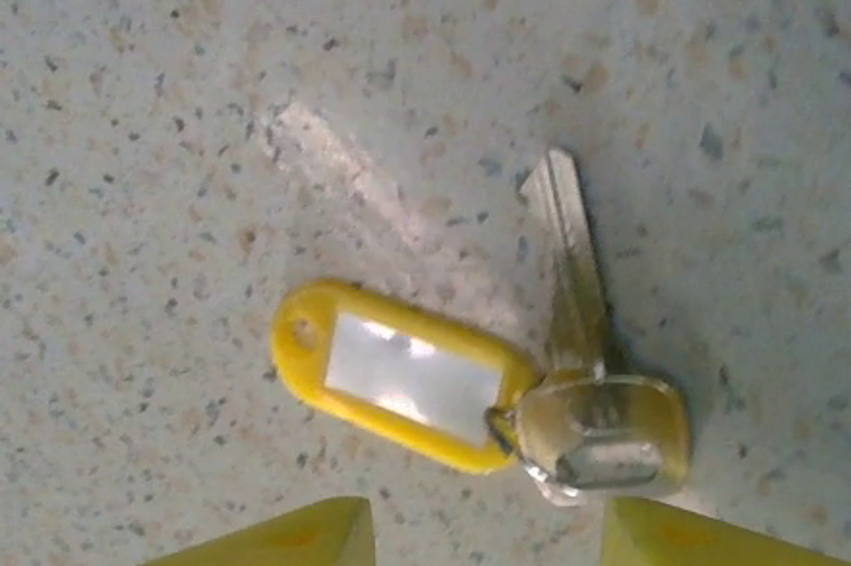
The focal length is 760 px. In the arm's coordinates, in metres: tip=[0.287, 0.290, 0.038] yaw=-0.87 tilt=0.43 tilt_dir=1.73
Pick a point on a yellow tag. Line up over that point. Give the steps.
Yellow tag: at (414, 377)
Going straight down, the gripper lands at: (538, 451)
Error right in the picture ≈ -0.022 m
Error up in the picture ≈ 0.006 m
Picture right, in the arm's axes = (cos(yaw), sin(yaw)) = (cos(-0.87), sin(-0.87)) = (0.645, -0.764)
Picture up, in the arm's axes = (-sin(yaw), cos(yaw)) = (0.764, 0.645)
Move = error right × picture right + error up × picture up = -0.022 × (0.645, -0.764) + 0.006 × (0.764, 0.645) = (-0.010, 0.021) m
Target = tip + move = (0.287, 0.290) + (-0.010, 0.021) = (0.277, 0.311) m
Distance to move = √((-0.010)² + 0.021²) = 0.023 m
Lined up already (within 0.02 m)? 0.023 ≥ 0.02, so no
